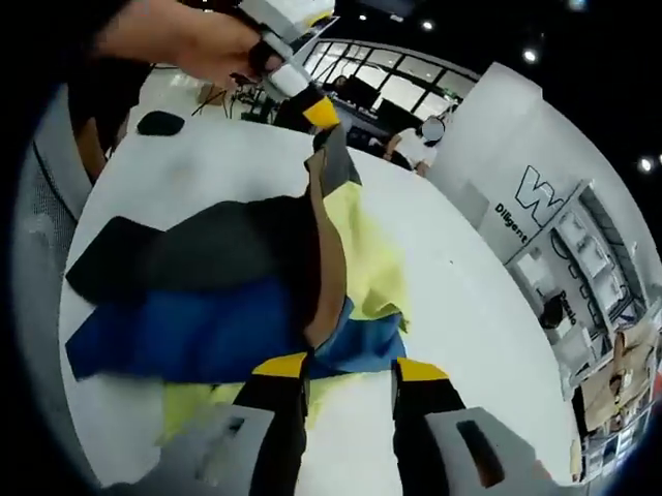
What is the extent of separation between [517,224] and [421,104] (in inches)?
96.77

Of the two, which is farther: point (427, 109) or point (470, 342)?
point (427, 109)

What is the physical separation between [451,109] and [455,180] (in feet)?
2.86

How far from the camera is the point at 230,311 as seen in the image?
125 millimetres

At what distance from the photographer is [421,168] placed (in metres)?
1.89

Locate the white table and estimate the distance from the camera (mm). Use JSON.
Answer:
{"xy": [471, 310], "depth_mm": 335}

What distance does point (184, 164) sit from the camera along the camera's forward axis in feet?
0.70

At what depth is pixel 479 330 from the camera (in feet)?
1.01

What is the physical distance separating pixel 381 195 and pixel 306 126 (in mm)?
2140

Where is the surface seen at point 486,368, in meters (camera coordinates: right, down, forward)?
(0.216, 0.167, 0.250)

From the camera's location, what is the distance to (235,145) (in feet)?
1.00

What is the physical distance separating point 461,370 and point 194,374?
27.9 centimetres

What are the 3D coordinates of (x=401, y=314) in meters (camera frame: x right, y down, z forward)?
(0.052, 0.051, 0.190)

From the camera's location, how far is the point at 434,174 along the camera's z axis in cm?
228.6

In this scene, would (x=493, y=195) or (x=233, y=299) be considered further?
(x=493, y=195)

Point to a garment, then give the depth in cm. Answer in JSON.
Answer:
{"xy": [206, 319], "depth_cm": 11.3}

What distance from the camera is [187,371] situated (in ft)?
0.29

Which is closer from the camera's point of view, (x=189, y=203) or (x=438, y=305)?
(x=189, y=203)

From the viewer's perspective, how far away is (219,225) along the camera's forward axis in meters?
0.16
